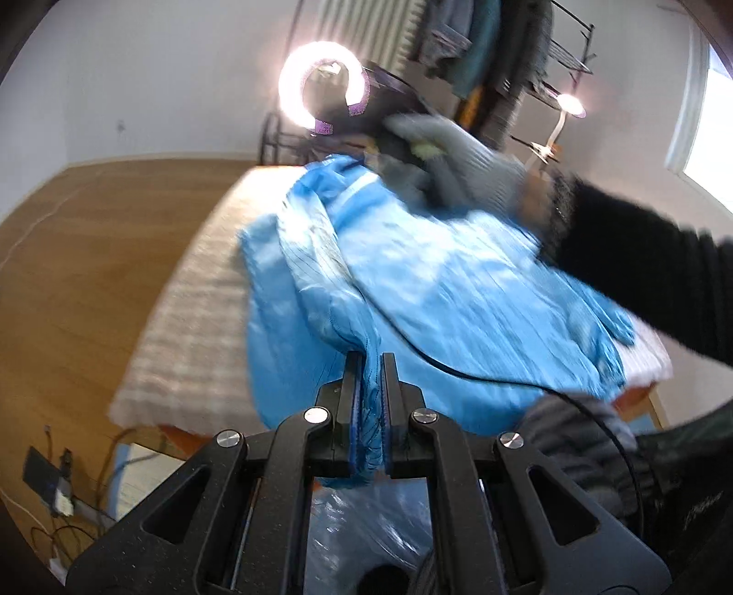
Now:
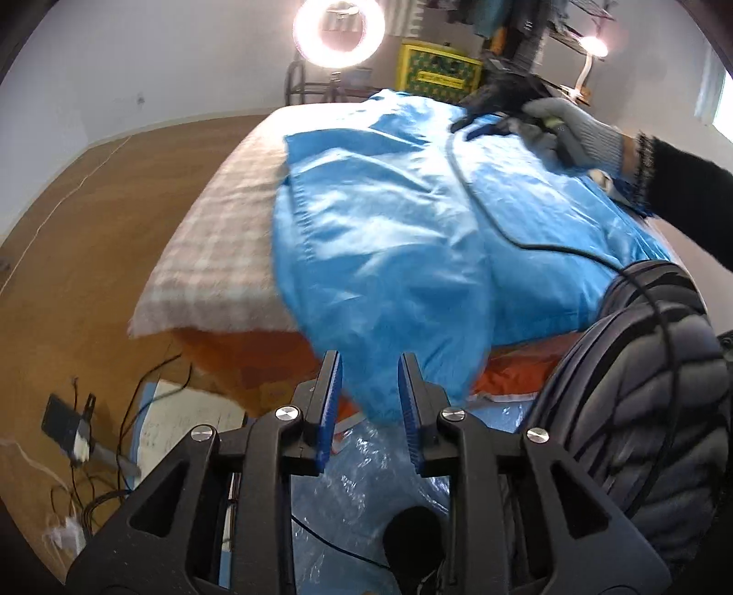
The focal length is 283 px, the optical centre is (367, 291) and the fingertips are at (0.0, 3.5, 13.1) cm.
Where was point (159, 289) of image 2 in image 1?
[140, 389]
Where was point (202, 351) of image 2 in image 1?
[182, 441]
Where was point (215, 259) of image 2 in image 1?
[193, 365]
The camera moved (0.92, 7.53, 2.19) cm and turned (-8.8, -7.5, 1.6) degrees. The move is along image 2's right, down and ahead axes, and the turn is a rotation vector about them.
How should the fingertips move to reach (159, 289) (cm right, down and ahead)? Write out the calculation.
Match in image 1: (140, 389)
Lens distortion: too large to triangulate
Depth by eye ≈ 23.4 cm
Right of the camera ≈ -21.5 cm
Down from the camera ≈ -0.2 cm
Offset = (right, down, depth) - fingertips = (-21.5, -0.2, 23.4) - (0.0, 3.5, 13.1) = (-21.5, -3.7, 10.3) cm
Between the fingers? no
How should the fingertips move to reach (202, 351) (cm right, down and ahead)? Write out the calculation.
Match in image 1: (182, 441)
Lens distortion: too large to triangulate
Depth by eye ≈ 28.3 cm
Right of the camera ≈ -19.2 cm
Down from the camera ≈ 6.9 cm
Offset = (right, down, depth) - fingertips = (-19.2, 6.9, 28.3) - (0.0, 3.5, 13.1) = (-19.2, 3.4, 15.2) cm
Between the fingers? no
